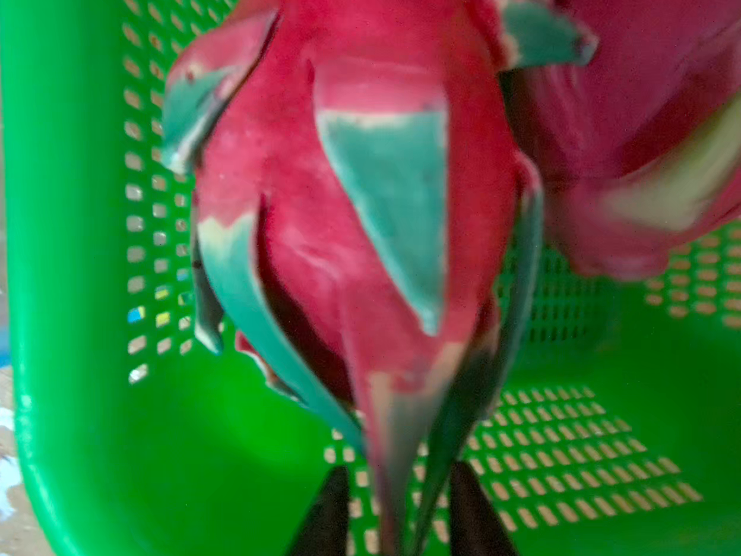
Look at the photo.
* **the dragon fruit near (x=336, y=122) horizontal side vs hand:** Left.
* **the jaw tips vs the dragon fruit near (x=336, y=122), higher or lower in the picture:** Lower.
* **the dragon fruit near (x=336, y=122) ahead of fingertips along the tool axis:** 19 mm.
